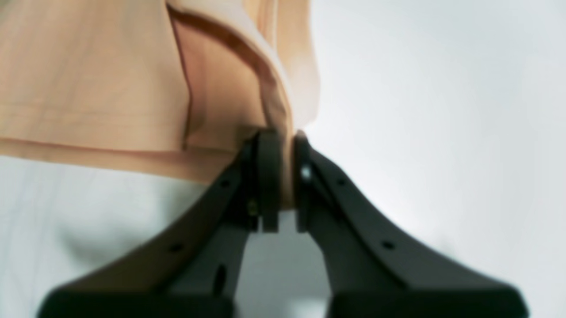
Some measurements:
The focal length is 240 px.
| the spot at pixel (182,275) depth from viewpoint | 51 mm |
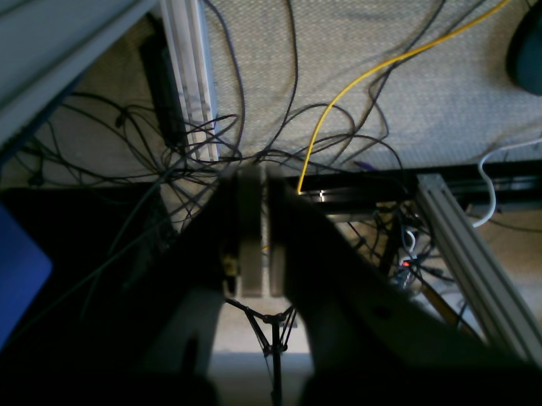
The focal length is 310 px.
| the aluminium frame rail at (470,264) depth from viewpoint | 594 mm |
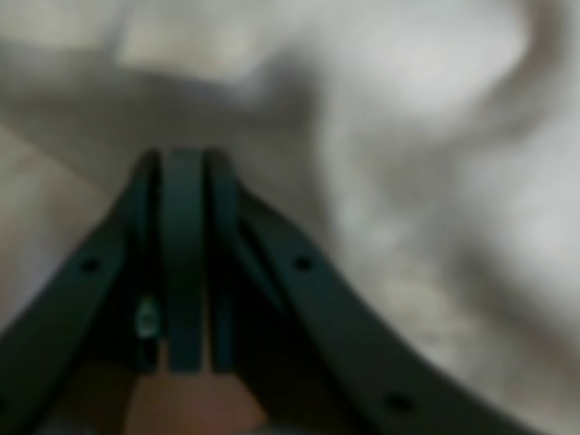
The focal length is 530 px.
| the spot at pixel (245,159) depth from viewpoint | 123 mm |
